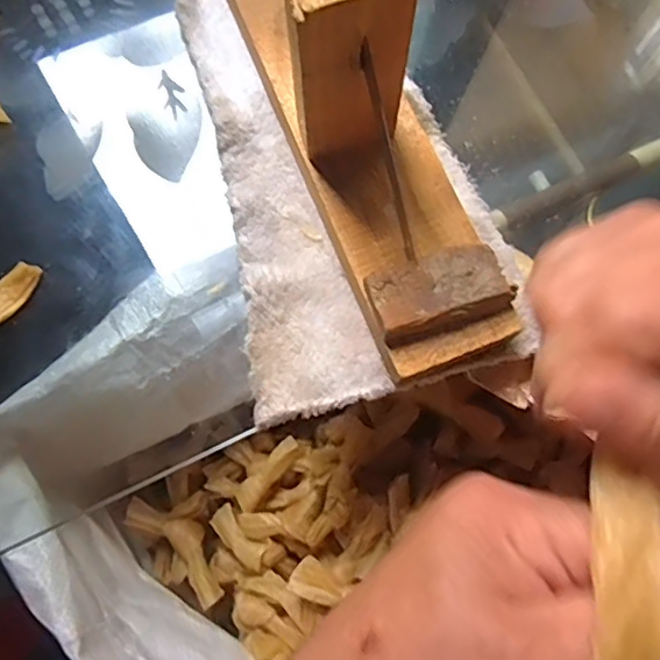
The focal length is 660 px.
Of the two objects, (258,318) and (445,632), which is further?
(258,318)

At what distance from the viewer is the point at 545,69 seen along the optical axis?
2.770 ft

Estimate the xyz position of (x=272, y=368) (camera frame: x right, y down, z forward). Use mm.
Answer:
(-25, 16, 292)

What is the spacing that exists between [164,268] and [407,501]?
0.188 metres

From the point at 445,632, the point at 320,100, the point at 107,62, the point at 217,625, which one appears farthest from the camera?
the point at 217,625

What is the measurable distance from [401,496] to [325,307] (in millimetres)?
139

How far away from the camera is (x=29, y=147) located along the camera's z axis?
316mm

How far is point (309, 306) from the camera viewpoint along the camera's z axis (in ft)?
0.977

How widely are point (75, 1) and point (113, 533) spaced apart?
0.325m

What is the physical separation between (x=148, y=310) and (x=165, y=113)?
0.106m

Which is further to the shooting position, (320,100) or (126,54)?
(126,54)

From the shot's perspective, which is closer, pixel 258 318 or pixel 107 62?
pixel 258 318

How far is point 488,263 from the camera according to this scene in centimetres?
27.5

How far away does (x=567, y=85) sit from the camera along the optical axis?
841 millimetres

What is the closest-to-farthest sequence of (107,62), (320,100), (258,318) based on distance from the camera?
(320,100)
(258,318)
(107,62)

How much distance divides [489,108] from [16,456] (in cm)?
58.2

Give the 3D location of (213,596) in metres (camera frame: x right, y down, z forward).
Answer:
(-0.071, 0.158, 0.418)

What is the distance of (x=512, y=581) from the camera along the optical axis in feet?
0.596

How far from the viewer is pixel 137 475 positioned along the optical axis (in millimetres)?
454

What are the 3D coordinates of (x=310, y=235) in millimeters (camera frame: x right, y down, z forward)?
(-9, -45, 305)

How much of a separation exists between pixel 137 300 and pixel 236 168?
0.101m

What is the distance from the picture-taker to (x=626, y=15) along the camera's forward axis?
733mm

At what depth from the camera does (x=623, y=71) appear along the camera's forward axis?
0.780 metres
